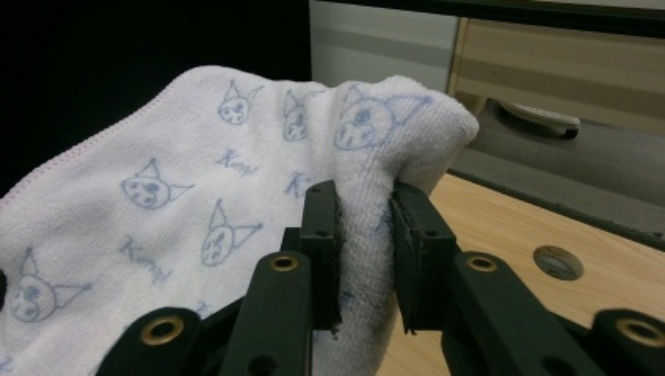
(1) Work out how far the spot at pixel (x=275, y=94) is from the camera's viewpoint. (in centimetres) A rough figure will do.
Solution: 16
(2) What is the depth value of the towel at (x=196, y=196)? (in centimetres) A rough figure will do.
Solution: 13
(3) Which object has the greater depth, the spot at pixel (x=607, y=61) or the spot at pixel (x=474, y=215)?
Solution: spot at pixel (x=607, y=61)
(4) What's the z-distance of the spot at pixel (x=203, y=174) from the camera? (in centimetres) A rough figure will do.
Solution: 14
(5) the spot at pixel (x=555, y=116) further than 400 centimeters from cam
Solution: Nope.
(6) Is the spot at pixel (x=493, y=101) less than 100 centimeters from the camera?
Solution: Nope.
